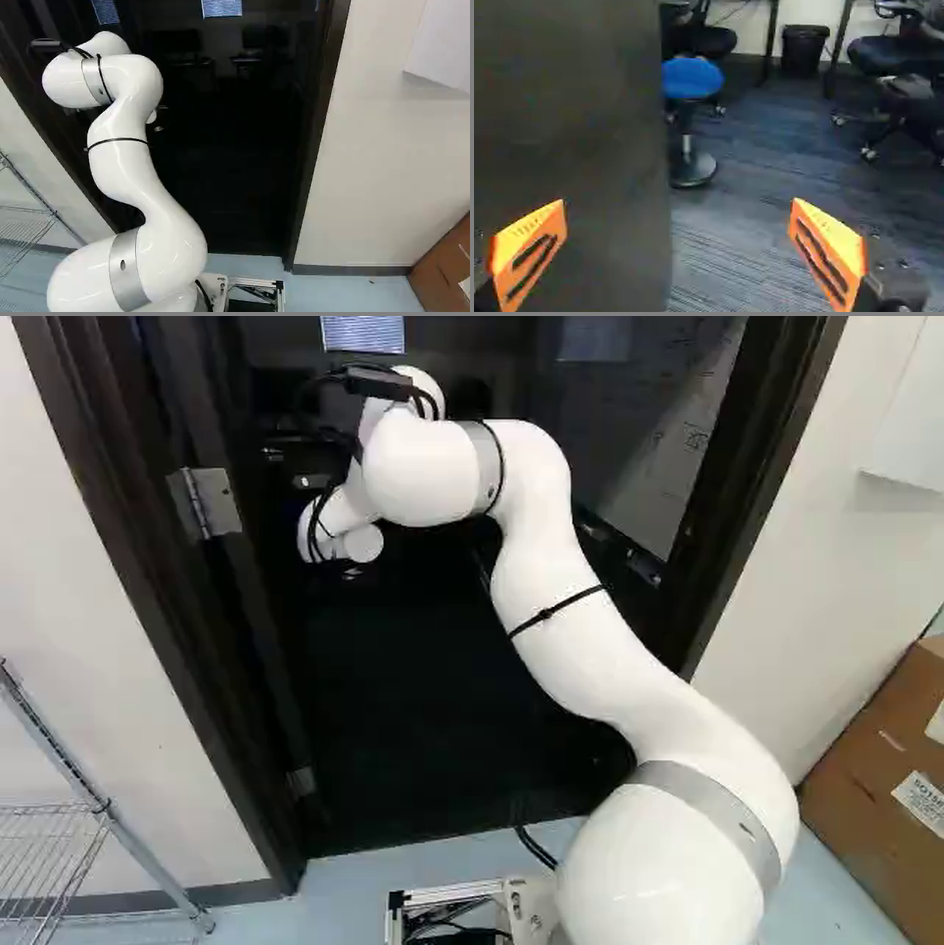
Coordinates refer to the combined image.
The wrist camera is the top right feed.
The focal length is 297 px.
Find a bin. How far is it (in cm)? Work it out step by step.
Location: (804, 49)
Endpoints: (782, 50), (822, 52)
Apparent size = √((822 - 782)² + (52 - 50)²) = 40 px
True size ≈ 32.9 cm
Depth = focal length × true size / apparent size = 297 × 32.9 / 40 = 244.3 cm
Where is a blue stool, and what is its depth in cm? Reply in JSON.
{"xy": [691, 79], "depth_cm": 121.1}
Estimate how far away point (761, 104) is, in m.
2.205
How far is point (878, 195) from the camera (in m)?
1.368
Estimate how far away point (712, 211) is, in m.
1.333
